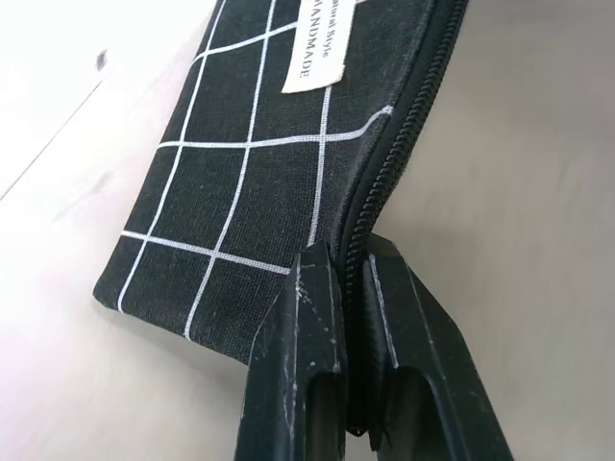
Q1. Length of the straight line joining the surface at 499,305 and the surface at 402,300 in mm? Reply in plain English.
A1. Straight line: 48 millimetres.

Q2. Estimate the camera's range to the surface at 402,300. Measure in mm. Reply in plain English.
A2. 66 millimetres or so.

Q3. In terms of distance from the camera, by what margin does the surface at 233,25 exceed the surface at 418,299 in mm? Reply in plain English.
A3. About 97 millimetres further away.

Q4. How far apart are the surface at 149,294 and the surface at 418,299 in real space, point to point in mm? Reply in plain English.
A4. About 103 millimetres.

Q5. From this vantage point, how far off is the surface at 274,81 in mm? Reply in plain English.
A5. Roughly 133 millimetres.

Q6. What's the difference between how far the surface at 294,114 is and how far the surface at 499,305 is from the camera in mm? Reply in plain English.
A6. 22 millimetres, approximately.

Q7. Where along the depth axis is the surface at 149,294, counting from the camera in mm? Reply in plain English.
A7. Its depth is about 135 millimetres.

